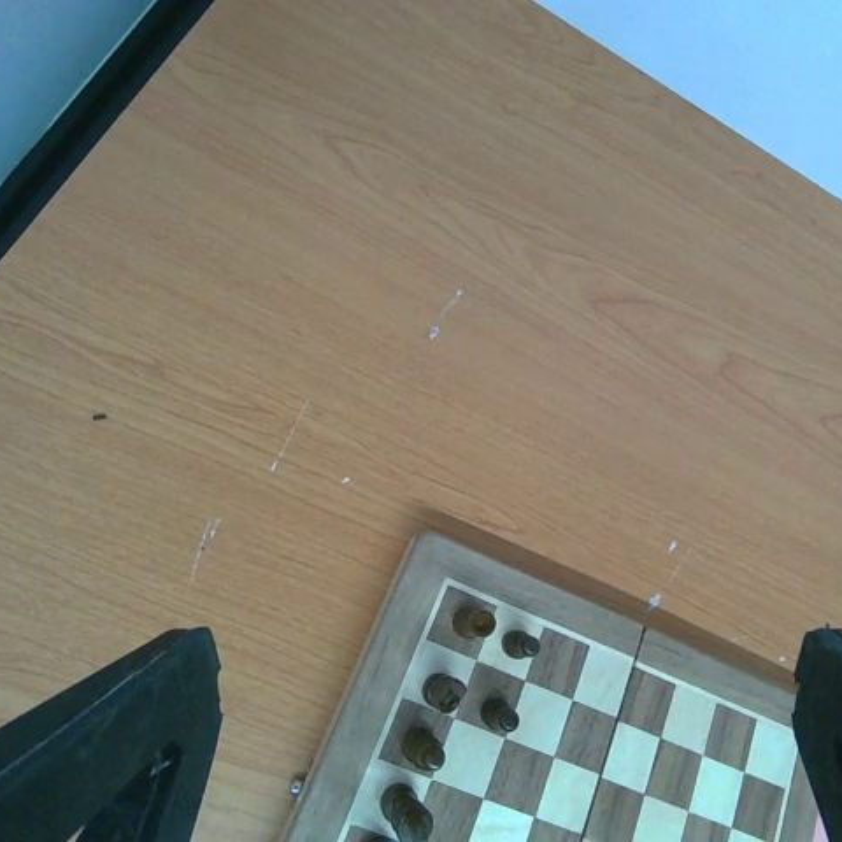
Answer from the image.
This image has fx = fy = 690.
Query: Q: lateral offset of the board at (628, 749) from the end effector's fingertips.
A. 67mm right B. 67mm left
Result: A
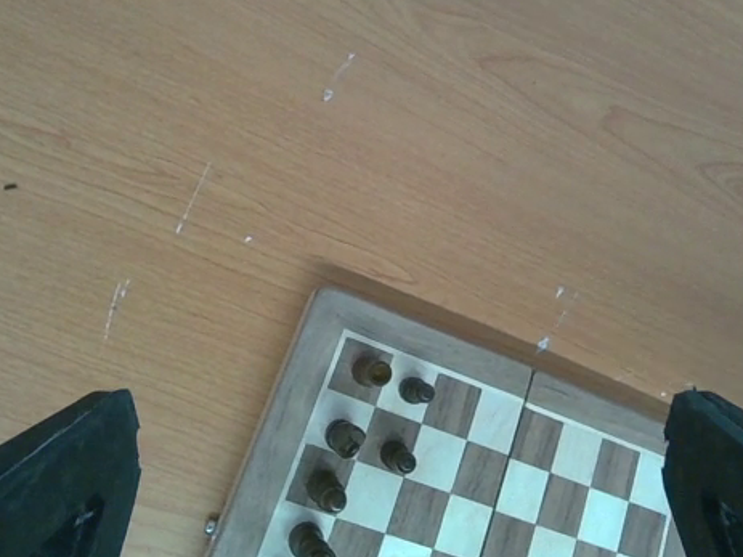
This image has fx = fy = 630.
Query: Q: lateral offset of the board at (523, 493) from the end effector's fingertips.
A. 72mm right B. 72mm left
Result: A
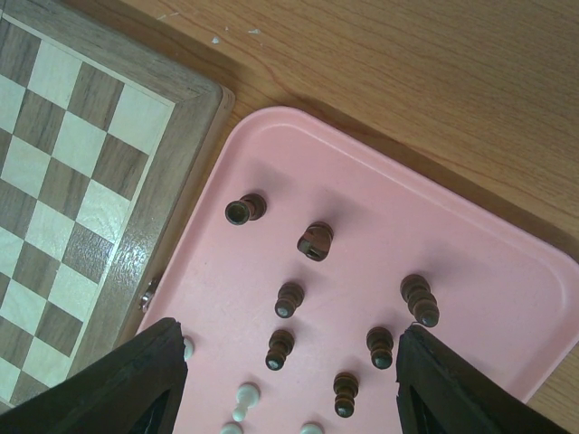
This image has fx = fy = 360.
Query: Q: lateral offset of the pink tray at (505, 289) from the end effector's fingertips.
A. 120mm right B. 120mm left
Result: A
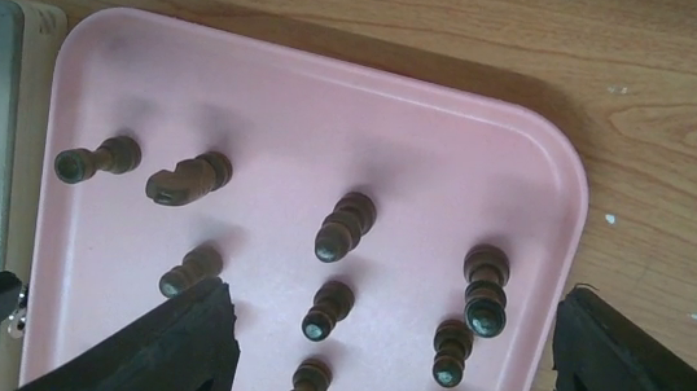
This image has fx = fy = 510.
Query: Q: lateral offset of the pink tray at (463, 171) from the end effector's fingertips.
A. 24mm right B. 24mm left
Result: A
